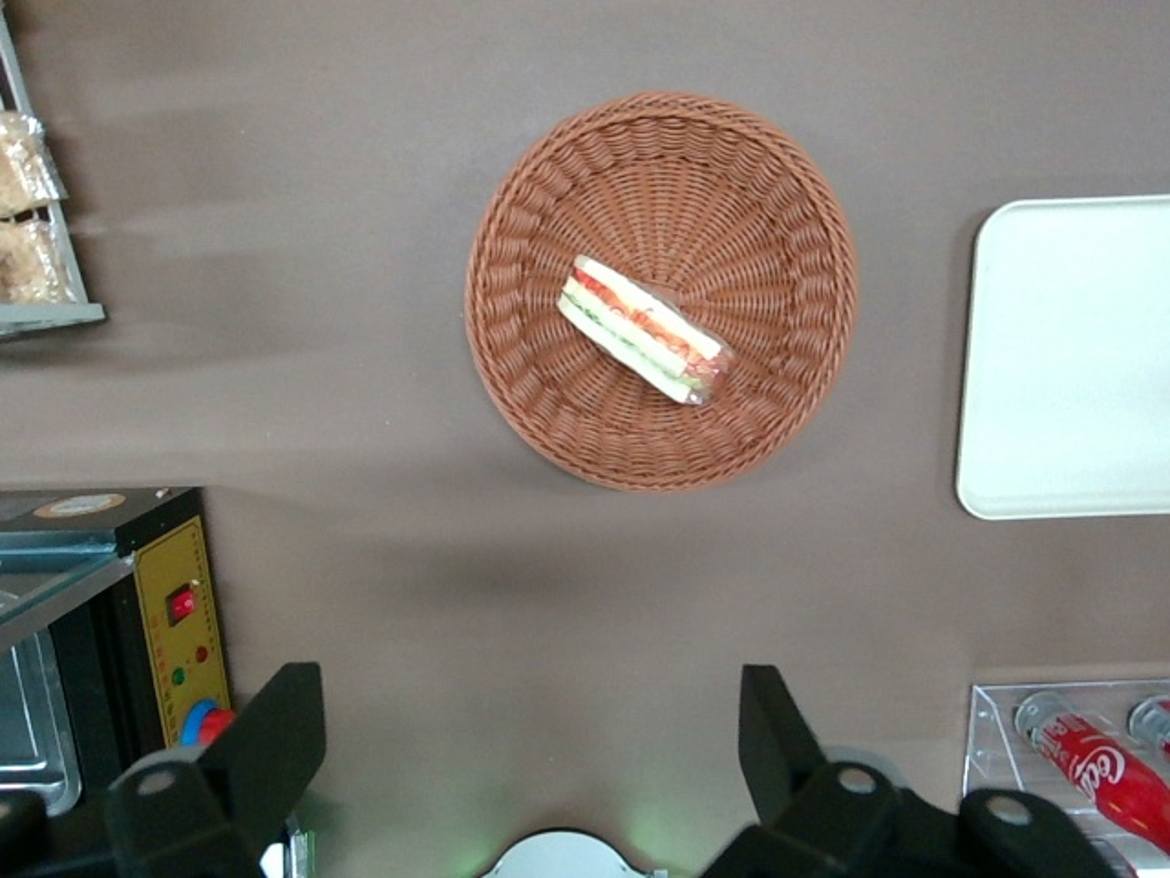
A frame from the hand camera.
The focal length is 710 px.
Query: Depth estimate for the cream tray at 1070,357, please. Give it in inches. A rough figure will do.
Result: 23
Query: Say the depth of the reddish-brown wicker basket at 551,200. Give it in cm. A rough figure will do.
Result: 55
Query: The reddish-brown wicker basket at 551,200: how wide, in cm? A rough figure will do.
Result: 29
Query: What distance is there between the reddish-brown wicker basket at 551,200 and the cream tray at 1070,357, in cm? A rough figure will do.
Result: 45
